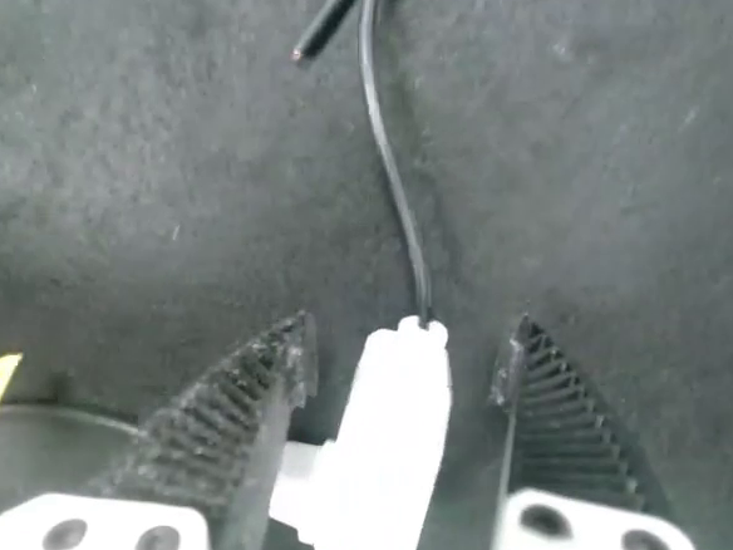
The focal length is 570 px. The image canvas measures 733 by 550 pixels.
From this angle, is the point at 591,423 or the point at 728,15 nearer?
the point at 591,423

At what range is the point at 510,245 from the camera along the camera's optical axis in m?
0.138

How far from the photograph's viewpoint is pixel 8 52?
12.9cm

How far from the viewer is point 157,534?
72mm

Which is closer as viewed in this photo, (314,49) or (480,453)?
(314,49)

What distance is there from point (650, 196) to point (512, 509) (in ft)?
0.292

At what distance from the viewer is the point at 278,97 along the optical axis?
0.427 ft

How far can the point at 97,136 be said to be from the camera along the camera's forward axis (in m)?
0.134

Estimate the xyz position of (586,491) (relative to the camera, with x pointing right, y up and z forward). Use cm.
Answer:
(3.1, -3.1, 8.3)

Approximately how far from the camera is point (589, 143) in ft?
0.430

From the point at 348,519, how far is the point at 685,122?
0.118 metres

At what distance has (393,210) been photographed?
0.449 ft

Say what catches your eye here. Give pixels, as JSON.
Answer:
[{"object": "thin black cable", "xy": [389, 166]}]

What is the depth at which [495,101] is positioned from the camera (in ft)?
0.423

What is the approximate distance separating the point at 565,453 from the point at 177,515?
0.057 metres

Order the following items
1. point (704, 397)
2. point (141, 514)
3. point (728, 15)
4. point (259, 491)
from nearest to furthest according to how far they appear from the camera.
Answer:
point (141, 514) → point (259, 491) → point (728, 15) → point (704, 397)

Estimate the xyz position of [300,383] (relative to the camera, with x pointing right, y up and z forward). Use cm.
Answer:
(-1.4, -2.3, 12.0)

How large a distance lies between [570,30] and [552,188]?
35 mm
